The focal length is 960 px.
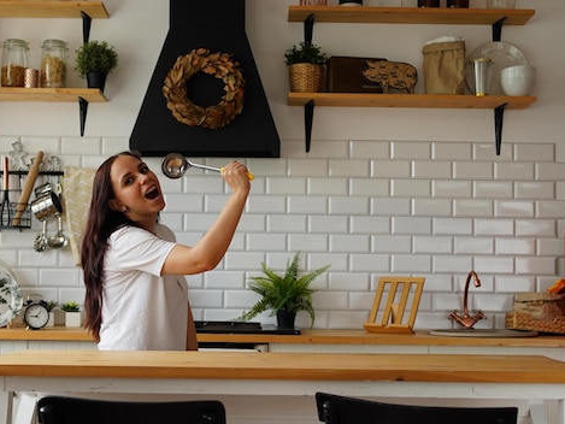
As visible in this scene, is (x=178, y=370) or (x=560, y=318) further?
(x=560, y=318)

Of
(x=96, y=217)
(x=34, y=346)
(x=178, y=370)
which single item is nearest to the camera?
(x=178, y=370)

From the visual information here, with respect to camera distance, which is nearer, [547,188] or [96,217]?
[96,217]

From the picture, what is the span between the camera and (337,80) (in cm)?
481

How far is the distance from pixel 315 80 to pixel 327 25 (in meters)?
0.41

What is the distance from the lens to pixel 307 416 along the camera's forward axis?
243 centimetres

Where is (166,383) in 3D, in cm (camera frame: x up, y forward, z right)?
(-40, 225, -27)

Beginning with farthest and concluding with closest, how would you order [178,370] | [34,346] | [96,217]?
[34,346] > [96,217] > [178,370]

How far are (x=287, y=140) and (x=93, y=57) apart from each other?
3.46 feet

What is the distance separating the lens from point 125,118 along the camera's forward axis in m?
4.89

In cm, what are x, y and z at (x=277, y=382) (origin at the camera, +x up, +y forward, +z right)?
(-40, 226, -1)

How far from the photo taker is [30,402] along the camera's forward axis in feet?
7.73

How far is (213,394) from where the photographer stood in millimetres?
2347

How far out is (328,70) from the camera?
4829 millimetres

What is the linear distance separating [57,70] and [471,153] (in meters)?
2.14

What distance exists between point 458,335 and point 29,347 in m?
1.96

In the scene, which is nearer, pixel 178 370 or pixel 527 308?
pixel 178 370

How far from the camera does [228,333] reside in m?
4.33

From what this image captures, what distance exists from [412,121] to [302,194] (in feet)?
2.23

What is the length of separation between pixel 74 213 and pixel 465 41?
2188 millimetres

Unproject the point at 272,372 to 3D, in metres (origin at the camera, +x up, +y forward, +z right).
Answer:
(-0.37, 2.22, -0.02)

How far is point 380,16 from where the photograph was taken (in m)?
4.85

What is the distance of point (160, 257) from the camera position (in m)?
2.60
